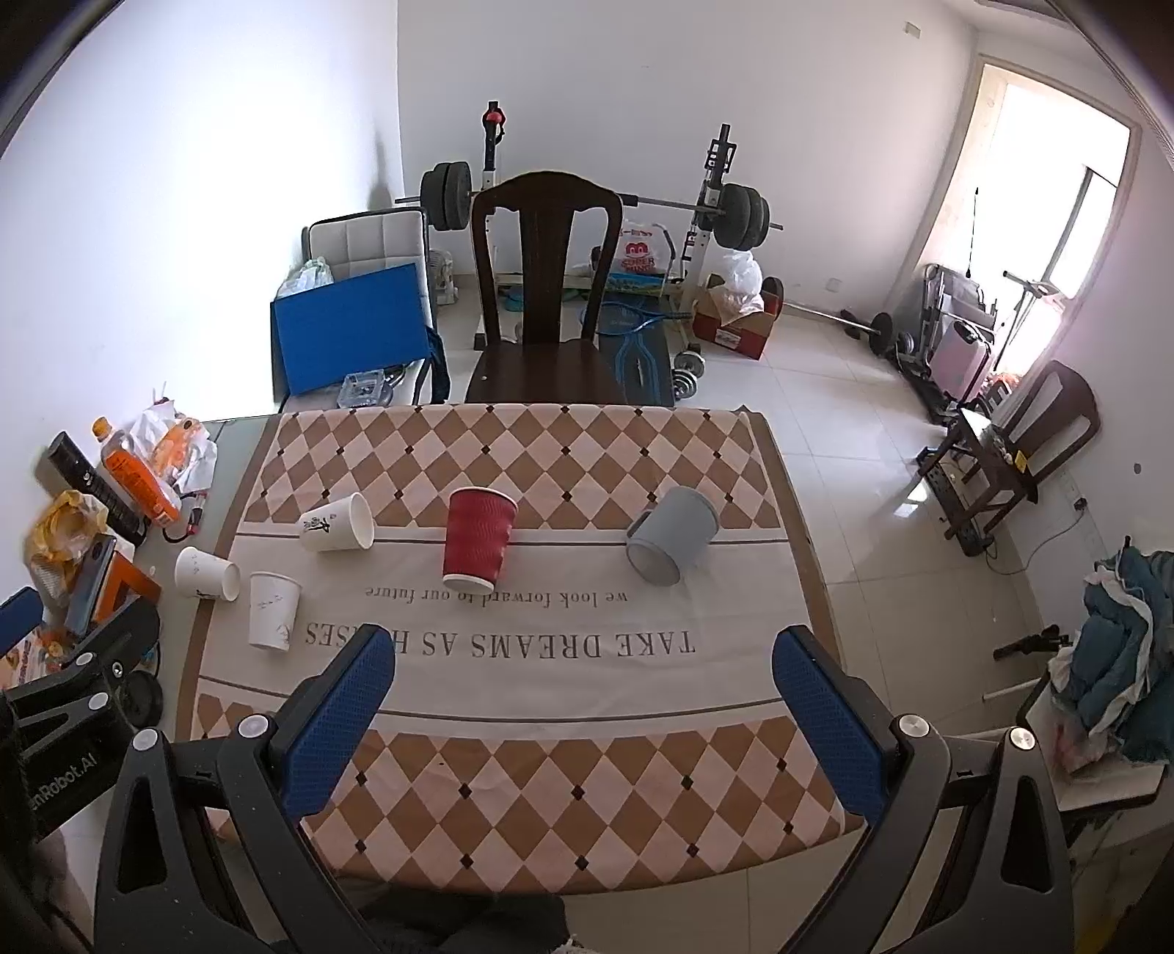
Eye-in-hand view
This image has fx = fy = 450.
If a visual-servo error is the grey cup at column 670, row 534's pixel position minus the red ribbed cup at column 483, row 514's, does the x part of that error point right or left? right
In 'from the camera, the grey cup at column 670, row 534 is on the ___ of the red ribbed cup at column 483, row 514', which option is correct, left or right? right
